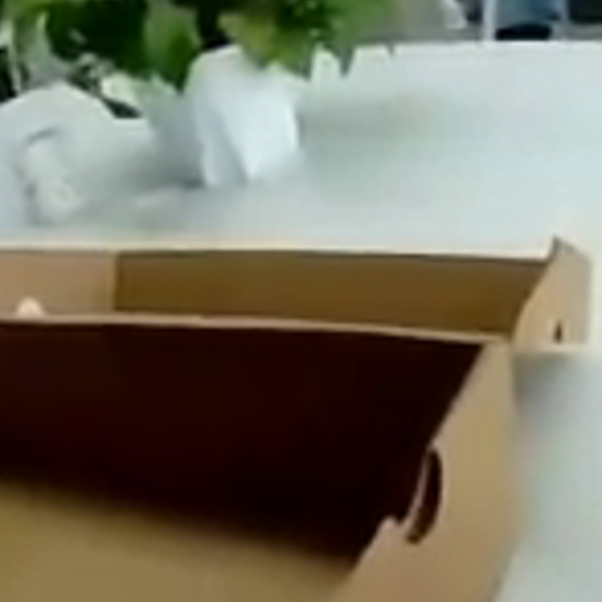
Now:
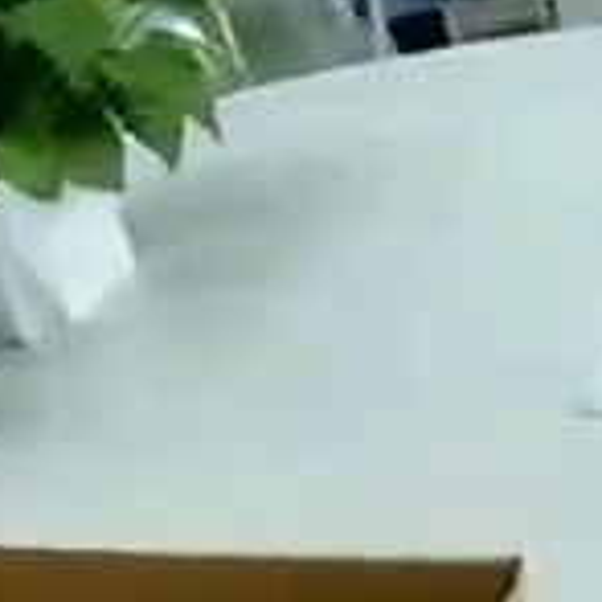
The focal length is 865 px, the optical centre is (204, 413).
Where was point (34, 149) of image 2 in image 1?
[261, 27]
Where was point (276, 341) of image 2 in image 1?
[414, 196]
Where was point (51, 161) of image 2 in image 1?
[270, 40]
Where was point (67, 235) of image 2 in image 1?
[255, 108]
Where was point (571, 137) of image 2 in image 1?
out of view
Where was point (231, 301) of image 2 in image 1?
[378, 172]
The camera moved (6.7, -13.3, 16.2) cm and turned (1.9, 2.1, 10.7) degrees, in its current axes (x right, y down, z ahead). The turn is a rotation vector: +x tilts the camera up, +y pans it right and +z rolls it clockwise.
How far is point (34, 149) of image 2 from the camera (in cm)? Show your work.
Match in image 1: (261, 27)
Lens distortion: too large to triangulate
Estimated depth ~ 50.8 cm
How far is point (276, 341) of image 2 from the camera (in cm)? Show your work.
Match in image 1: (414, 196)
Lens distortion: too large to triangulate
Estimated depth ~ 49.6 cm
